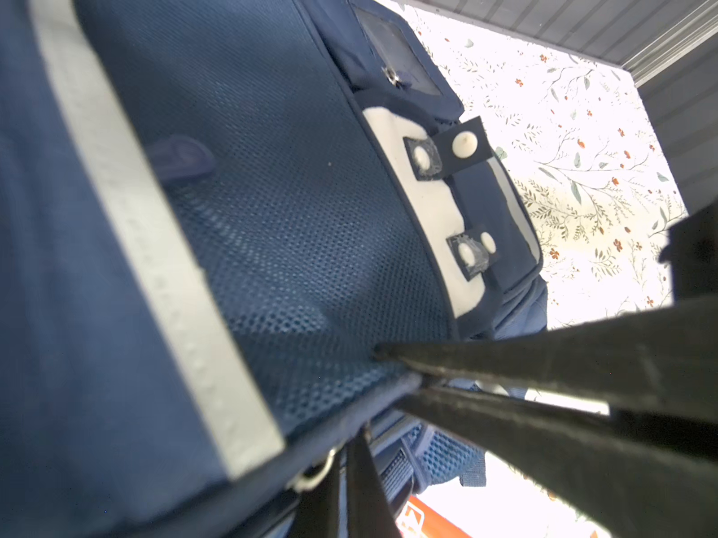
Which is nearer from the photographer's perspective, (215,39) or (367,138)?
(215,39)

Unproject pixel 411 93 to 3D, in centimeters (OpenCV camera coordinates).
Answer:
(3.5, -11.1, 20.7)

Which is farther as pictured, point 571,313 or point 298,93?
point 571,313

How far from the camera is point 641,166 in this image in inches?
20.38

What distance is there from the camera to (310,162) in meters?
0.12

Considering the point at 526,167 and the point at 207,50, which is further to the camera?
the point at 526,167

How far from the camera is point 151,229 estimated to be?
0.193 feet

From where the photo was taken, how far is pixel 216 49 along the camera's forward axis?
0.369ft

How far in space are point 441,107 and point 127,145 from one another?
0.709 ft

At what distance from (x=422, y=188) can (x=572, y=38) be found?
1.982 feet

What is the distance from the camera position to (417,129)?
0.609 feet

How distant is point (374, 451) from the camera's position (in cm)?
11.8

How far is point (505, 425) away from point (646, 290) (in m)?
0.51

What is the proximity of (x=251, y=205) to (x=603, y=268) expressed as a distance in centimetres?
47.4

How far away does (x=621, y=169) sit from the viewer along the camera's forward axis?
0.49m

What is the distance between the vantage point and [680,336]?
0.184 ft

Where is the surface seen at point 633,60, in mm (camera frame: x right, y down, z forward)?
(514, -367, 600)

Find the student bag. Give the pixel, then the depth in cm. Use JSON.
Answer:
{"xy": [27, 233], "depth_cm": 4.9}
